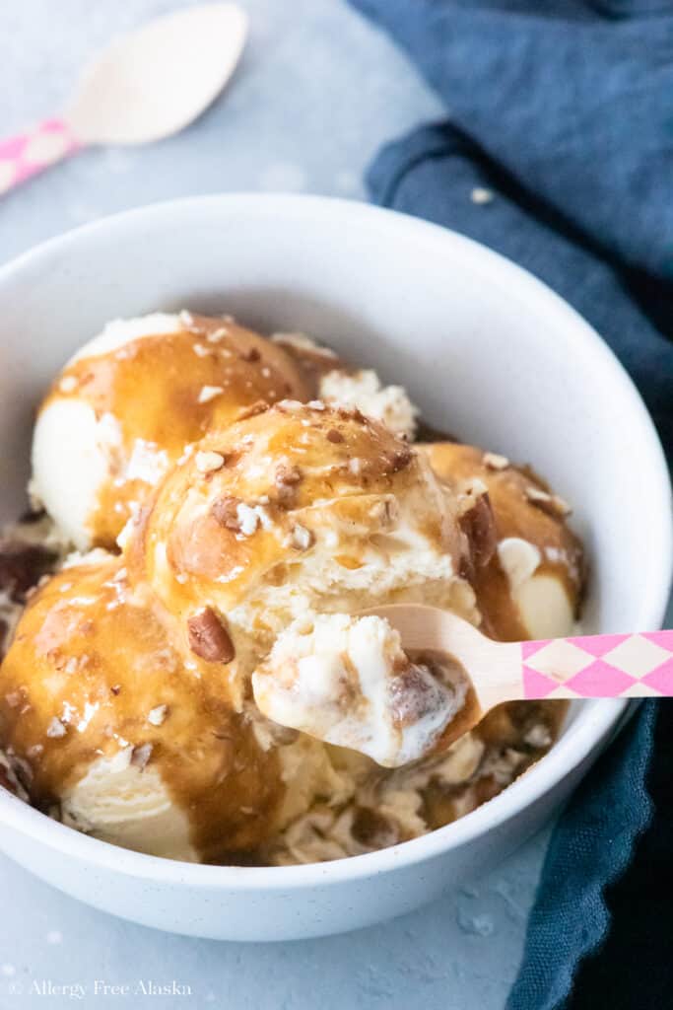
So how long's the vanilla ice cream scoop seen at column 299, row 529? Round it. Reply in plain English. Roughly 2 in.
Find the depth of the chopped pecan piece seen at column 480, row 531. Round it. Reply in plain English. About 12 in.
